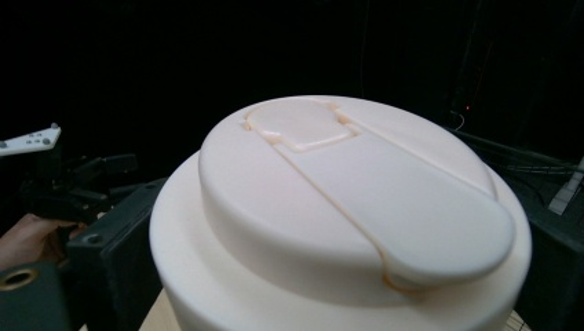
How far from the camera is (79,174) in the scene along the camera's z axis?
15.06 inches

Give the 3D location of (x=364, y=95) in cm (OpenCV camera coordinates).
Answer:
(40.5, -38.6, 166.7)

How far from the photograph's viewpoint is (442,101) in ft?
5.05

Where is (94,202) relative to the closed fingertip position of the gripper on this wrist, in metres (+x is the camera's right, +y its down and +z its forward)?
(-0.232, 0.035, 0.224)

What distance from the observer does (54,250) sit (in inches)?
14.74

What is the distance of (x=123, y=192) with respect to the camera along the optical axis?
351 mm

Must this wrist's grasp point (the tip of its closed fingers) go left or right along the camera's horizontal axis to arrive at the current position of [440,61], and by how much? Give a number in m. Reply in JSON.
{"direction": "right", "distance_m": 0.720}

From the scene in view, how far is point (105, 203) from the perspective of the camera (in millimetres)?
338

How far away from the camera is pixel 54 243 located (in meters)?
0.37

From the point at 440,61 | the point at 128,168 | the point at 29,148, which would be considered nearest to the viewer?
the point at 29,148

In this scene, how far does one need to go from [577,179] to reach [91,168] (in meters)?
2.12

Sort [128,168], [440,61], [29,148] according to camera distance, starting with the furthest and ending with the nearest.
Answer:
[440,61], [128,168], [29,148]

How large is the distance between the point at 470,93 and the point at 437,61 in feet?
1.68

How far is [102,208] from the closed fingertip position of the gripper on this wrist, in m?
0.32

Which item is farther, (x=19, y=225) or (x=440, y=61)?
(x=440, y=61)

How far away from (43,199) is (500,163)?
5.985ft

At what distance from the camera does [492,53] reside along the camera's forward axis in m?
1.63

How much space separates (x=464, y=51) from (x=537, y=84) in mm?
381

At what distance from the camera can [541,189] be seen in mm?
1665

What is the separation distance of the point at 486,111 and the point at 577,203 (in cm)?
64.7

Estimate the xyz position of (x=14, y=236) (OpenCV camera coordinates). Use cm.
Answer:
(-31.3, 8.0, 33.6)

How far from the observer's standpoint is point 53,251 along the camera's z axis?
14.71 inches

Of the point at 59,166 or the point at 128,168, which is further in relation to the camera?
the point at 128,168

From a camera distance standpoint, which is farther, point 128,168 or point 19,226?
point 128,168

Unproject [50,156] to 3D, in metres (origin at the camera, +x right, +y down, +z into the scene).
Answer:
(-0.269, -0.010, 0.331)

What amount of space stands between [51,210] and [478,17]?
1.86m
